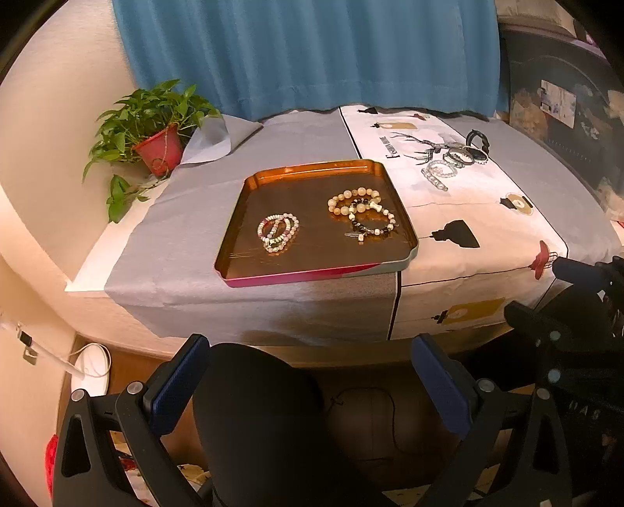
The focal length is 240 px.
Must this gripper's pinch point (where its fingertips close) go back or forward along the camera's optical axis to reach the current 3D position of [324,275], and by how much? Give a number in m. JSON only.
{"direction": "forward", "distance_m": 0.134}

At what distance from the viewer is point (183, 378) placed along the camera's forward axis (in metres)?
0.08

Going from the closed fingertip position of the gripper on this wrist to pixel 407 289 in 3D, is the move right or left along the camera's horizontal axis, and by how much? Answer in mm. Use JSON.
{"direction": "right", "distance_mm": 117}

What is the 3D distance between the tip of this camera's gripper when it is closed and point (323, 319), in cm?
20.4

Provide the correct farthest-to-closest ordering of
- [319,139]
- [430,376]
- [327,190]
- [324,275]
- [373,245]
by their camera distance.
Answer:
1. [319,139]
2. [327,190]
3. [373,245]
4. [324,275]
5. [430,376]

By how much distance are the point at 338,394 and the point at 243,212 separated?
0.57m

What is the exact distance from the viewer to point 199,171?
560mm

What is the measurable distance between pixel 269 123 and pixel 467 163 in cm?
63.6

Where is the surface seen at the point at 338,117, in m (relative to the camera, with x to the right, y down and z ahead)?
(0.088, -0.462, 0.653)

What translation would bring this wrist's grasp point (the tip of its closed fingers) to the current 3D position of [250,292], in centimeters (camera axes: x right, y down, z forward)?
(-7.4, -0.1, 16.0)

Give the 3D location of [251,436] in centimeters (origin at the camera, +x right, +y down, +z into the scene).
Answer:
(-5.2, 15.1, 16.8)

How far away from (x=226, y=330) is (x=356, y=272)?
24.7 centimetres

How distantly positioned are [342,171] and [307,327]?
0.28 metres

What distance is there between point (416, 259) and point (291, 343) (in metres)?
0.26

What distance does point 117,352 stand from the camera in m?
0.85

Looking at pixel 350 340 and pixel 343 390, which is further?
pixel 343 390

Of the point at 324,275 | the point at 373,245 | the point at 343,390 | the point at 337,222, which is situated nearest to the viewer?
the point at 324,275

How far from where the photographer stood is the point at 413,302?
0.29 meters

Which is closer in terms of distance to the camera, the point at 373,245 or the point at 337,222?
the point at 373,245

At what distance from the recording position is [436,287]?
268 mm

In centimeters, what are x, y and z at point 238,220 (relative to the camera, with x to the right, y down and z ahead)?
(-11.5, -7.1, 36.8)

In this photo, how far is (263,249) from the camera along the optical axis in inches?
12.65

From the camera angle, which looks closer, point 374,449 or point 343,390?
point 374,449

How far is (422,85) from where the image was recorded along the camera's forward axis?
1.760 ft

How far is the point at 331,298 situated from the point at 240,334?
0.636 feet

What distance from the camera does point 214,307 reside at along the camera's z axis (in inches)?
12.70

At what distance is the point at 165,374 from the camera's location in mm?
72
